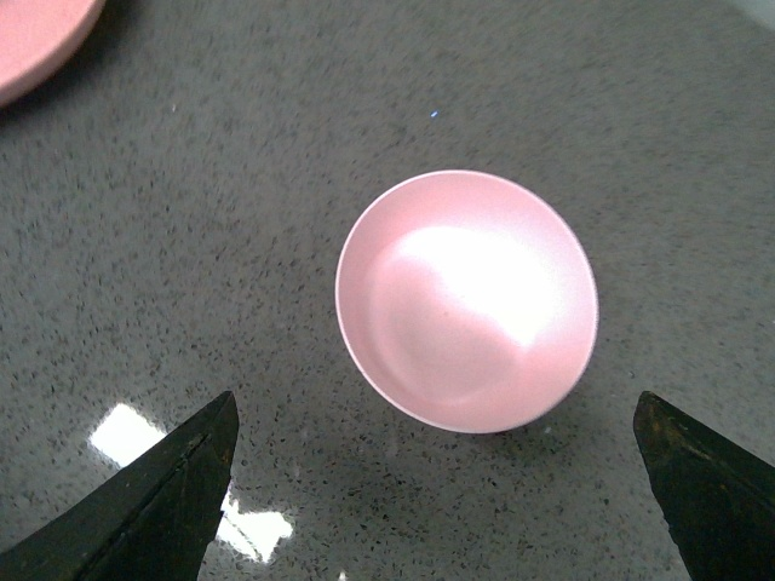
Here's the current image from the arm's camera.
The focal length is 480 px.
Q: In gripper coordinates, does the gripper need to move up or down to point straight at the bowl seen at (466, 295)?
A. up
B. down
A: B
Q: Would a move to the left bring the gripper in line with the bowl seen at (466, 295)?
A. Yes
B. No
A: B
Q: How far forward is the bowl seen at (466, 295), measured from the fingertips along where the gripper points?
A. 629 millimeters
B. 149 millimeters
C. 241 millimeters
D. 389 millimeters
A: B
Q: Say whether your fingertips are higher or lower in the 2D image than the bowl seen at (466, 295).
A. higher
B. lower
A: B
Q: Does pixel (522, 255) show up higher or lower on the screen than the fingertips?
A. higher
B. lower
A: A
